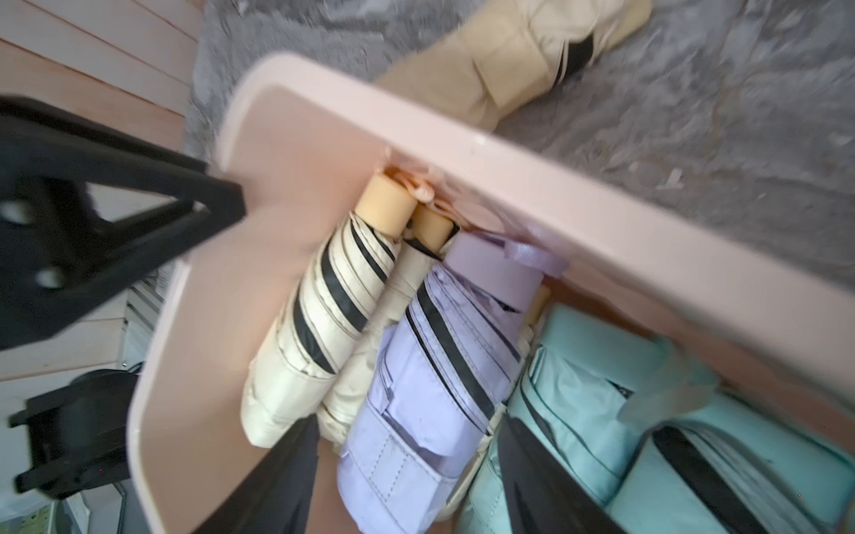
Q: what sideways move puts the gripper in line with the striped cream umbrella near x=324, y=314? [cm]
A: left: 4.4 cm
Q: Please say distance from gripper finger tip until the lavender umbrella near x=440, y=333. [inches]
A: about 1.9 in
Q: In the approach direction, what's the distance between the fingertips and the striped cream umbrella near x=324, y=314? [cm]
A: about 6.1 cm
